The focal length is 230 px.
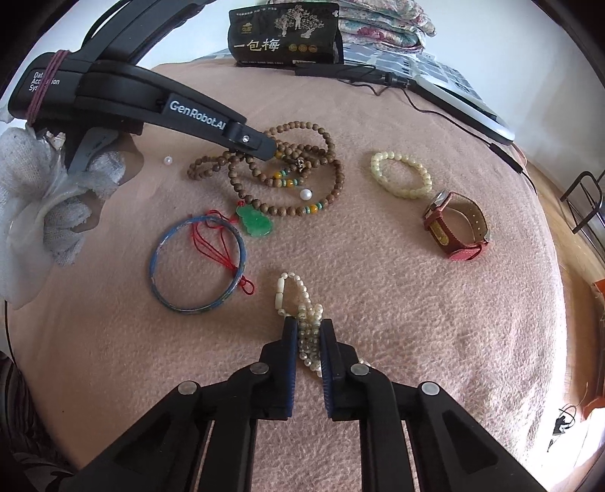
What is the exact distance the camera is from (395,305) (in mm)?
132

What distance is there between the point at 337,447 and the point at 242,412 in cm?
7.4

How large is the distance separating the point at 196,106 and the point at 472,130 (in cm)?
41.9

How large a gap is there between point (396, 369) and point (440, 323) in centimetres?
4.3

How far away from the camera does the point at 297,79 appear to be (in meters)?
0.30

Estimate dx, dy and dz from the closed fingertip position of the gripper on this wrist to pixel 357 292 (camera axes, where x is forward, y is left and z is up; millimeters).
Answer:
(6, -30, 19)

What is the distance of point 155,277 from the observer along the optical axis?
0.440ft

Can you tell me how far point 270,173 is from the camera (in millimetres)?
176

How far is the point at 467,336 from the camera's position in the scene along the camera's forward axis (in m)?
0.12

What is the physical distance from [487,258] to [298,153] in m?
0.18

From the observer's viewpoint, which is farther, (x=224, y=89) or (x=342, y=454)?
(x=224, y=89)

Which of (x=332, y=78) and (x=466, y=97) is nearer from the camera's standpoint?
(x=332, y=78)

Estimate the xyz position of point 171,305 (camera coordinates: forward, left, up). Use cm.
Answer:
(12.5, 8.2, -2.6)

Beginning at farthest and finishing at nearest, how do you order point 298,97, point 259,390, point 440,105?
point 440,105
point 298,97
point 259,390

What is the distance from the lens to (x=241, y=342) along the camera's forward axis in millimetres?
120

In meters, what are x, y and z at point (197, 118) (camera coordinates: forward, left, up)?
(0.075, 0.044, 0.060)

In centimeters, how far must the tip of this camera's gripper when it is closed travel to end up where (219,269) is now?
6.3

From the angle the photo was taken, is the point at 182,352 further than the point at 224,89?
No

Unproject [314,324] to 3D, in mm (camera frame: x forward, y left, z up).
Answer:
(119, -5, -32)

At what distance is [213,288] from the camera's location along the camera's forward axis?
0.436 ft

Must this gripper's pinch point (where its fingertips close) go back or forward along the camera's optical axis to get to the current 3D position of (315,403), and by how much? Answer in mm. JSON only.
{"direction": "back", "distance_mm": 24}

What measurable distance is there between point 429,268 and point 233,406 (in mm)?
143

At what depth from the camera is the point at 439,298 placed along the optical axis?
0.438ft

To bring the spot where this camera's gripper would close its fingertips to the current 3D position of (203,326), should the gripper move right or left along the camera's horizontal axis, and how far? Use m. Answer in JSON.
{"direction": "left", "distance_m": 0.059}

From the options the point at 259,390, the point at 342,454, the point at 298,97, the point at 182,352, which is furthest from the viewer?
the point at 298,97

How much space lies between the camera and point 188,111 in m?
0.07

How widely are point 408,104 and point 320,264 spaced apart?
12.76 inches
